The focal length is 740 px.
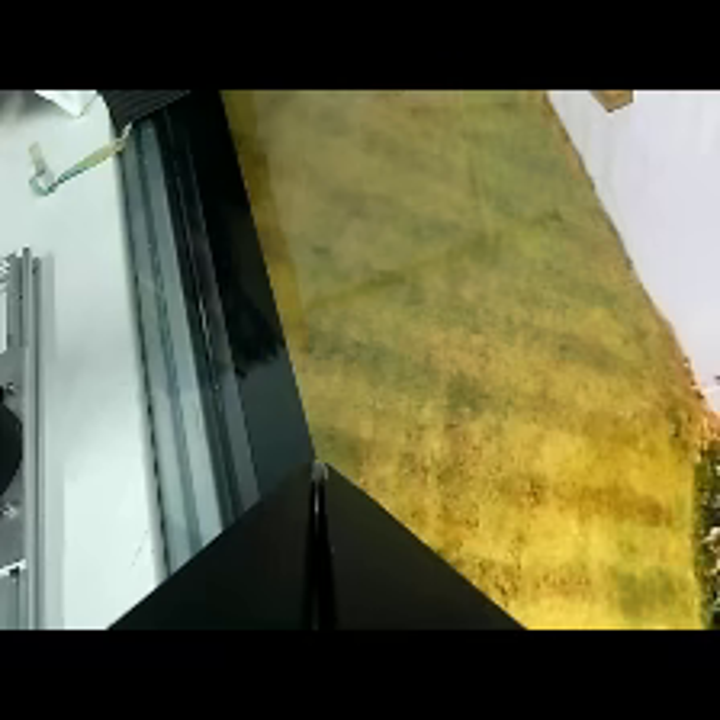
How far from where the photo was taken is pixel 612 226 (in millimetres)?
507

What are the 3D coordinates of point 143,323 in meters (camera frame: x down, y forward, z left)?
(-0.061, 0.589, 0.135)

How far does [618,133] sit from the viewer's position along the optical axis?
0.553 metres

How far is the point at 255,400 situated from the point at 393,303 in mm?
122

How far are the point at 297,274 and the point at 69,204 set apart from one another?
0.280 metres

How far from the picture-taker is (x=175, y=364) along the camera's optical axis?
0.551 metres

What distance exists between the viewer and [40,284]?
2.151 ft

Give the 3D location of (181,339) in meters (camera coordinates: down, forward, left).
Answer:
(-0.046, 0.565, 0.100)

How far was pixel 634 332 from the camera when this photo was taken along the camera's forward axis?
457 millimetres

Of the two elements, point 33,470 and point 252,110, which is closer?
point 33,470

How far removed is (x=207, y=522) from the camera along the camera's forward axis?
46.4cm

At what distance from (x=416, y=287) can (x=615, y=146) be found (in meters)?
0.183

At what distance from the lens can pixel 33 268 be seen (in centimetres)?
66.7

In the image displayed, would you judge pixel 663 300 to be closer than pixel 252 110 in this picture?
Yes

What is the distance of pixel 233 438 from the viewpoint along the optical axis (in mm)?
495

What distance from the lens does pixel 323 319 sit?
1.776ft

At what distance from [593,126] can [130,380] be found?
40.1 centimetres

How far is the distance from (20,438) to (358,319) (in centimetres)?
25.8

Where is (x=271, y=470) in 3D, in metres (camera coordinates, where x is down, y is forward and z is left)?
(0.046, 0.471, 0.026)
